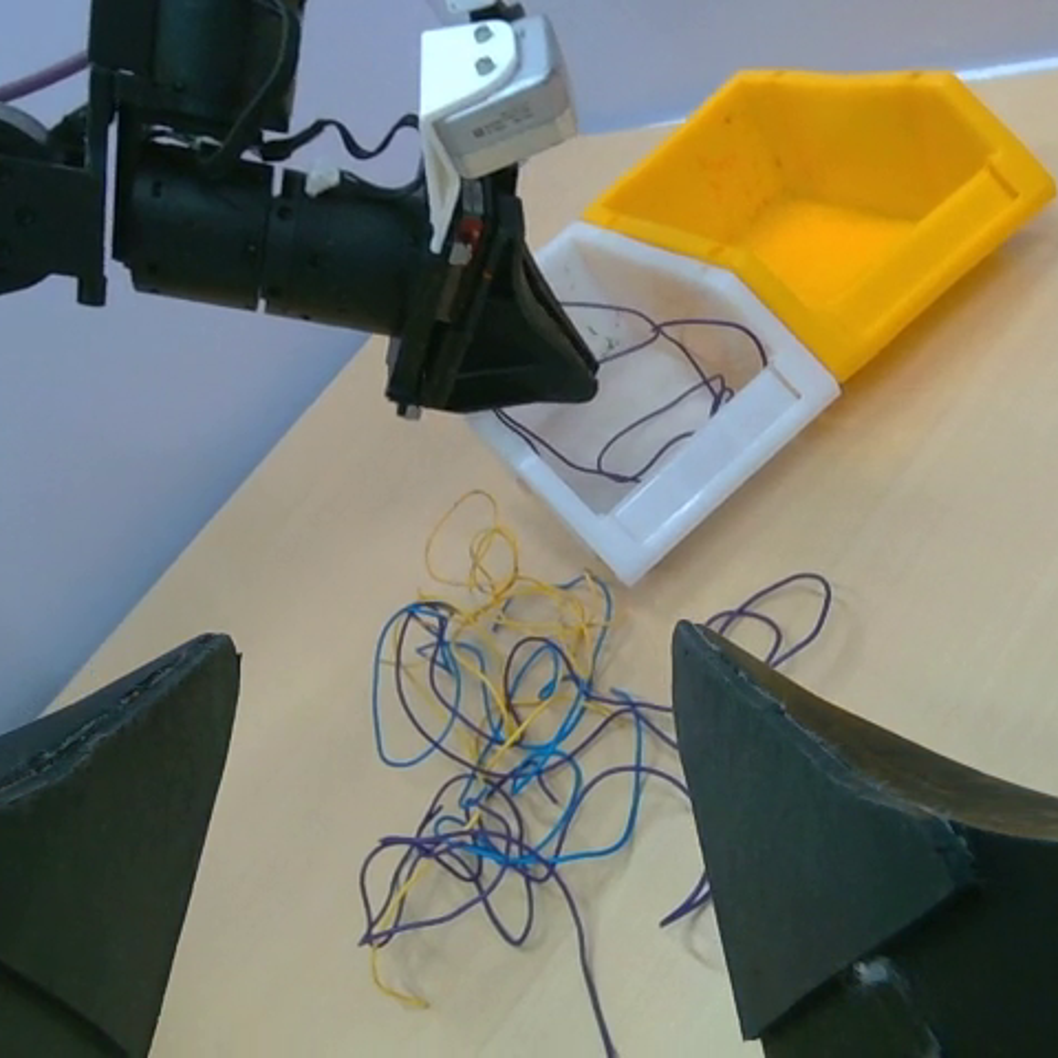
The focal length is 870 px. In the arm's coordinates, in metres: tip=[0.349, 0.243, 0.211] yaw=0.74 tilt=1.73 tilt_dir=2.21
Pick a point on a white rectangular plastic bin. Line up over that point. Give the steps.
White rectangular plastic bin: at (633, 519)
Going straight down, the gripper lands at: (826, 1017)
Offset right in the picture ≈ -0.008 m
Offset up in the picture ≈ 0.182 m
Picture right, in the arm's axes = (cos(yaw), sin(yaw)) = (cos(0.74), sin(0.74)) = (0.738, 0.674)
Picture up, in the arm's axes = (-sin(yaw), cos(yaw)) = (-0.674, 0.738)
Move = offset right × picture right + offset up × picture up = -0.008 × (0.738, 0.674) + 0.182 × (-0.674, 0.738) = (-0.129, 0.129) m
Target = tip + move = (0.349, 0.243) + (-0.129, 0.129) = (0.220, 0.372) m
Length of the move = √((-0.129)² + 0.129²) = 0.182 m
Lined up before the move (within 0.02 m)? 0.182 ≥ 0.02, so no
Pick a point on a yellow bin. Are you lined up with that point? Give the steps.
Yellow bin: at (847, 192)
Going straight down, the gripper lands at: (826, 1017)
Offset right in the picture ≈ 0.144 m
Offset up in the picture ≈ 0.372 m
Picture right, in the arm's axes = (cos(yaw), sin(yaw)) = (cos(0.74), sin(0.74)) = (0.738, 0.674)
Picture up, in the arm's axes = (-sin(yaw), cos(yaw)) = (-0.674, 0.738)
Move = offset right × picture right + offset up × picture up = 0.144 × (0.738, 0.674) + 0.372 × (-0.674, 0.738) = (-0.144, 0.372) m
Target = tip + move = (0.349, 0.243) + (-0.144, 0.372) = (0.205, 0.615) m
Length of the move = √((-0.144)² + 0.372²) = 0.399 m
Lined up (within 0.02 m)? 0.399 ≥ 0.02, so no
